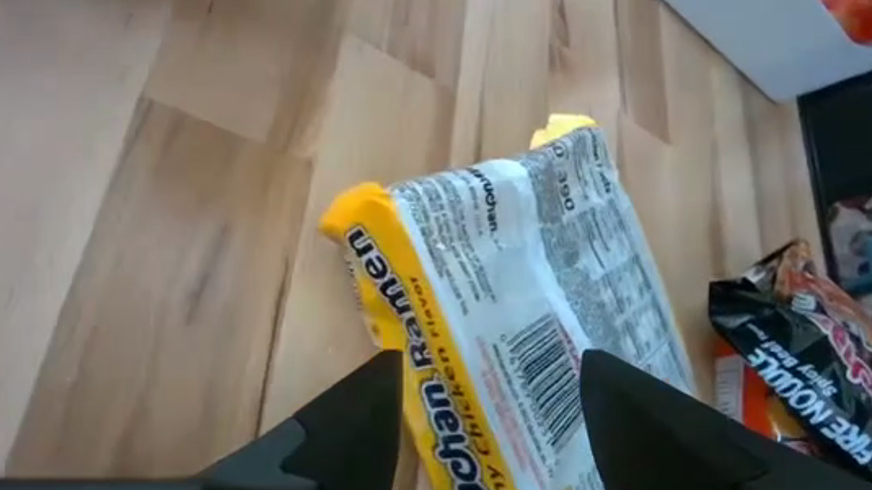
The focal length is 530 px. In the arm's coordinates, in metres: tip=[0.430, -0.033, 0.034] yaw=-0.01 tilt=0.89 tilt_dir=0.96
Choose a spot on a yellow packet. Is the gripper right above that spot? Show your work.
Yellow packet: pixel (522, 393)
Going straight down, the gripper lands at: (471, 383)
Gap right in the picture ~ 0.015 m
Gap up in the picture ~ -0.001 m
Picture right, in the arm's axes = (cos(yaw), sin(yaw)) = (cos(-0.01), sin(-0.01)) = (1.000, -0.010)
Picture up, in the arm's axes = (-sin(yaw), cos(yaw)) = (0.010, 1.000)
Move = gap right * picture right + gap up * picture up = 0.015 * (1.000, -0.010) + (-0.001) * (0.010, 1.000) = (0.015, -0.001) m
Goal = tip + move = (0.430, -0.033) + (0.015, -0.001) = (0.445, -0.034) m
Distance to move = sqrt(0.015**2 + (-0.001)**2) = 0.015 m
Lined up (within 0.02 m)? 0.015 < 0.02, so yes
